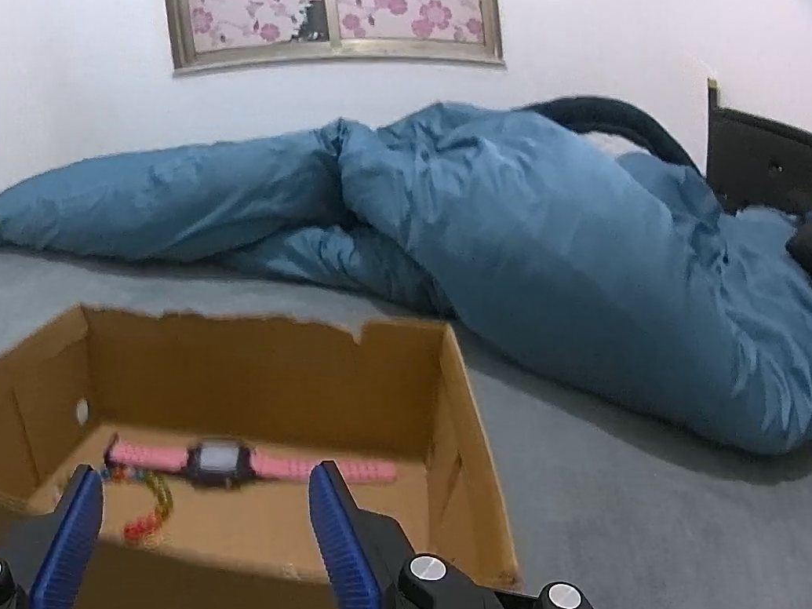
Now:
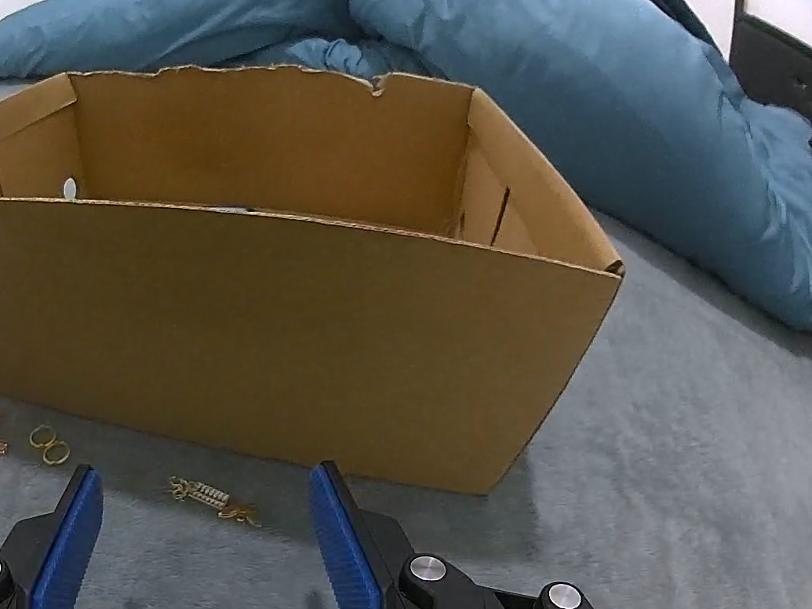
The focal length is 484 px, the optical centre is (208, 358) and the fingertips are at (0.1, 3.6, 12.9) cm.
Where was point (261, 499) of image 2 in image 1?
out of view
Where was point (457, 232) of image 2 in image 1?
[427, 463]
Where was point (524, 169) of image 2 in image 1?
[472, 445]
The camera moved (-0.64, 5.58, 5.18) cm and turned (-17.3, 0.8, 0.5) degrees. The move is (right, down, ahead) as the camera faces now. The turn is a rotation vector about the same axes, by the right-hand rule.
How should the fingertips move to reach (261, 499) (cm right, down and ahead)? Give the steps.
In image 1: out of view, so can't triangulate
Depth by eye ~ 17.9 cm
Right of the camera ~ 2.0 cm
Down from the camera ~ 5.4 cm
From the fingertips = (right, down, depth) - fingertips = (2.0, 5.4, 17.9) - (0.1, 3.6, 12.9) = (1.9, 1.8, 5.0) cm
Between the fingers? no
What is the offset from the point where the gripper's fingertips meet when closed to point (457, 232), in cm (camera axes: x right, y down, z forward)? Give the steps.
In image 1: (427, 463)
Lens distortion: too large to triangulate
Depth by eye ~ 29.1 cm
Right of the camera ~ 17.0 cm
Down from the camera ~ -8.6 cm
From the fingertips = (right, down, depth) - fingertips = (17.0, -8.6, 29.1) - (0.1, 3.6, 12.9) = (16.9, -12.2, 16.2) cm
Between the fingers? no
